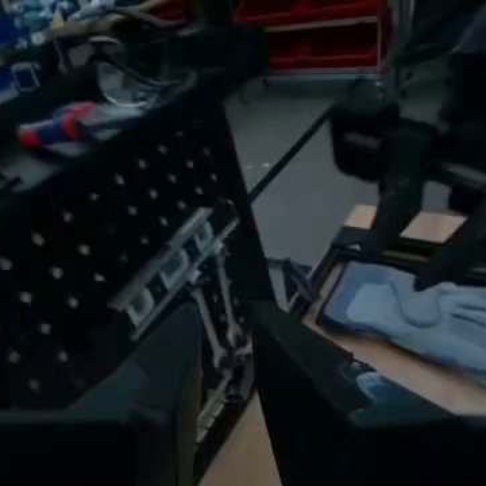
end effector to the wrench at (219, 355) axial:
35 centimeters.
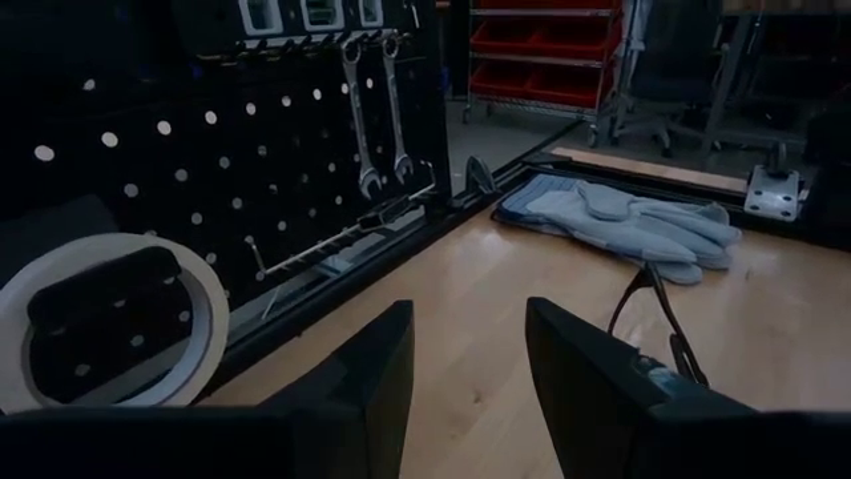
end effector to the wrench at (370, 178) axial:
31 centimeters.
